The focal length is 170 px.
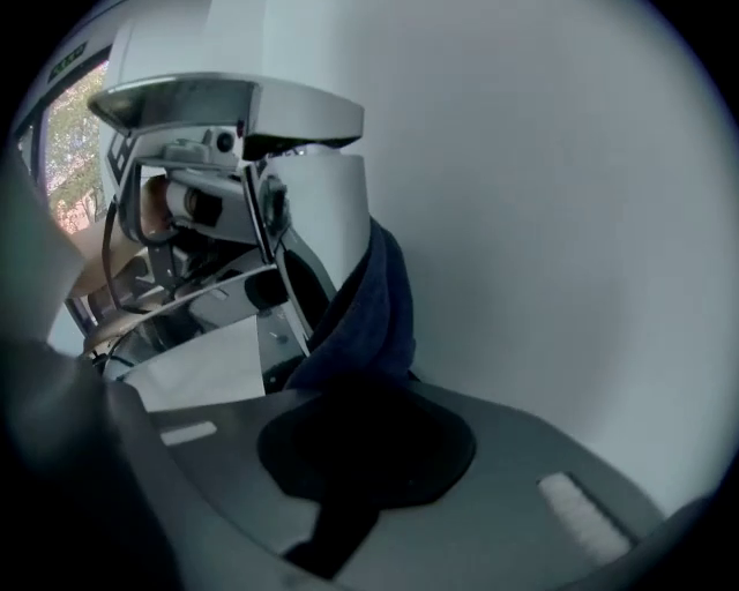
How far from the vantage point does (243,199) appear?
7.7cm
